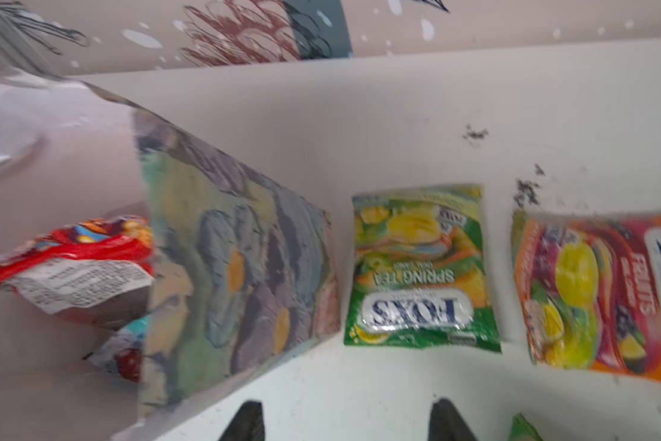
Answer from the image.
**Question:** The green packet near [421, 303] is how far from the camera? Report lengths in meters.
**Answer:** 0.354 m from the camera.

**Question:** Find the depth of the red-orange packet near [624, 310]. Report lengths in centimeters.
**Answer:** I'd say 30.7 cm.

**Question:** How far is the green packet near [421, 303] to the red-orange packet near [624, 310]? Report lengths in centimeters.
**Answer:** That's roughly 15.4 cm.

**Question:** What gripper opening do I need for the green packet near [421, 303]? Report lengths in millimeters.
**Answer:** About 117 mm, judging by the image.

